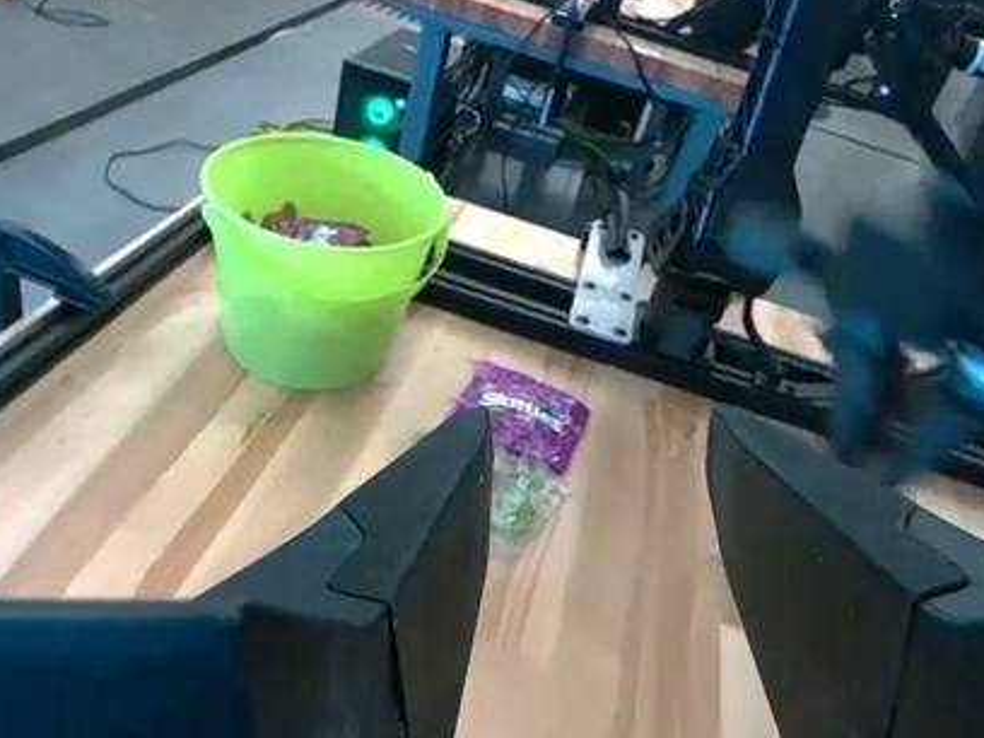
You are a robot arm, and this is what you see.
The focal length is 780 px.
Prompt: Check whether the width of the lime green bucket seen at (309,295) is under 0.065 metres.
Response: no

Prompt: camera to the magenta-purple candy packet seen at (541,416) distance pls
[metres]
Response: 0.524

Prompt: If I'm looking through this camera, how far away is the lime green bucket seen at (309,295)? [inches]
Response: 16.8

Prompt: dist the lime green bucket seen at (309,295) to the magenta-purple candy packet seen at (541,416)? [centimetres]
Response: 17.8

